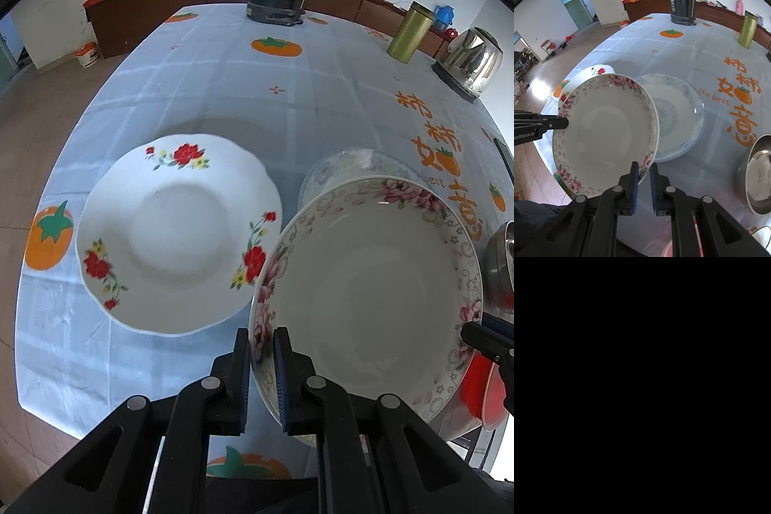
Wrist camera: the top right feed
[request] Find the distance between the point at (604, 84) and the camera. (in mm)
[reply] 165 mm
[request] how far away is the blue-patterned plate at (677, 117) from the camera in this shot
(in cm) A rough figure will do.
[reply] 21 cm
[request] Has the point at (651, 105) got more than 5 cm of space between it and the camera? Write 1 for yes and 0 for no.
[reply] 1
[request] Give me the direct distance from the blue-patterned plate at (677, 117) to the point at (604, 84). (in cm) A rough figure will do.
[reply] 13 cm
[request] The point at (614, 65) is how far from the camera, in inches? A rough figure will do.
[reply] 12 in
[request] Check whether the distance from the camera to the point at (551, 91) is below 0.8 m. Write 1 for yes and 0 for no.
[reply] 0
